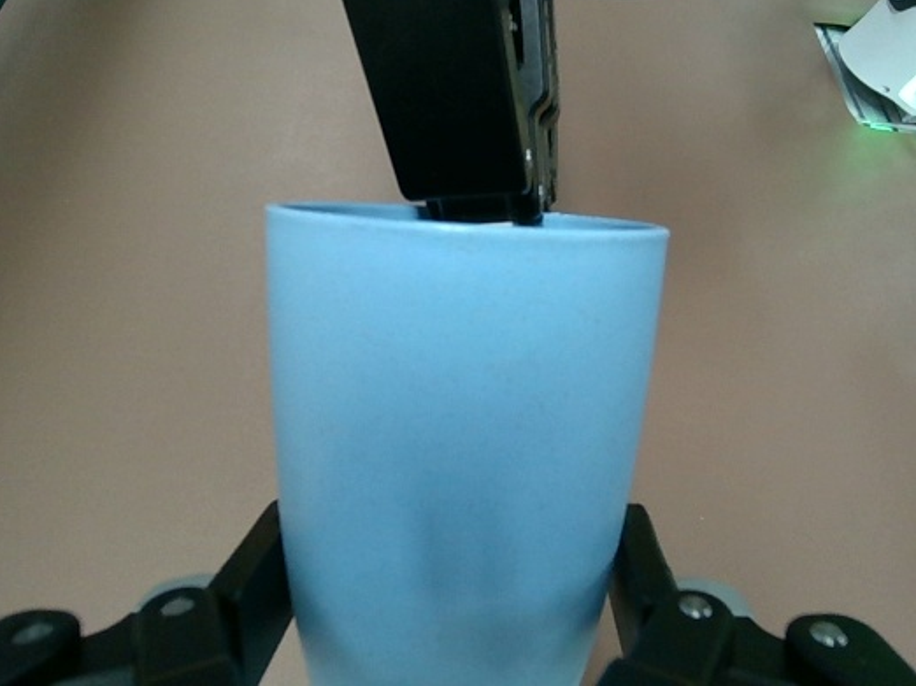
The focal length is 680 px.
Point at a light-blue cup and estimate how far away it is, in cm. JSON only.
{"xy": [462, 365], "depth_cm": 11.8}
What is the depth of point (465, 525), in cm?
12.7
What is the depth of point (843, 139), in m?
0.78
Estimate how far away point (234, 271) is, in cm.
54.0
